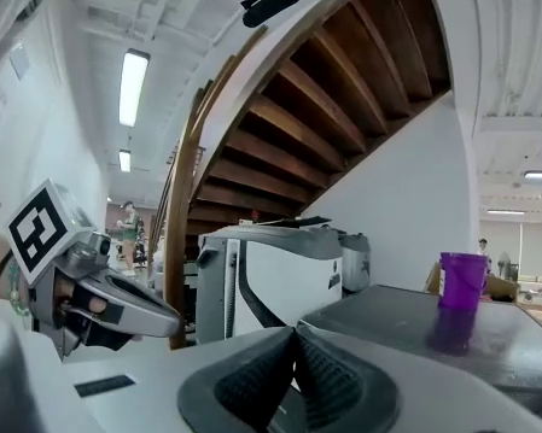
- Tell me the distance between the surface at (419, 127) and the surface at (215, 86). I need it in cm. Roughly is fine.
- About 177 centimeters.
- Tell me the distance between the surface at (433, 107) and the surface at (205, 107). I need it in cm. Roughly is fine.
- About 200 centimeters.
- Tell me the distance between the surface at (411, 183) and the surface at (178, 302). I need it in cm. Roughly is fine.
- About 221 centimeters.
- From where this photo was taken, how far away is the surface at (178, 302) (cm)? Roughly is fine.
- About 133 centimeters.
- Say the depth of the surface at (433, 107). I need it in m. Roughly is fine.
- About 1.17 meters.
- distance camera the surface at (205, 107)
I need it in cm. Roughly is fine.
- About 134 centimeters.
